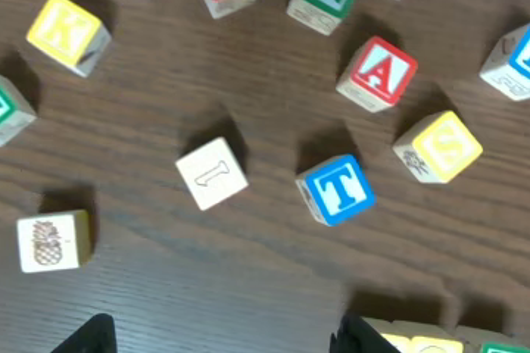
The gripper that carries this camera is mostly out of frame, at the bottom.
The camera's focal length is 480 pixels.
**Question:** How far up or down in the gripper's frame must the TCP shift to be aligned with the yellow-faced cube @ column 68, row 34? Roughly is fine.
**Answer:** Up by 27 mm

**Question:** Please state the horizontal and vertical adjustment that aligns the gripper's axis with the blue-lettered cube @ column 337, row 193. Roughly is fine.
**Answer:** Right by 64 mm, then down by 52 mm

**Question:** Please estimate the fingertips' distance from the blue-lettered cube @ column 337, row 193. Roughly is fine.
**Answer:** ~179 mm

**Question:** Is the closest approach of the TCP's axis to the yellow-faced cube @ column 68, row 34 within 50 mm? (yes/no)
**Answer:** No

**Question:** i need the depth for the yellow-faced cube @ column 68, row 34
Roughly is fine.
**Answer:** ~257 mm

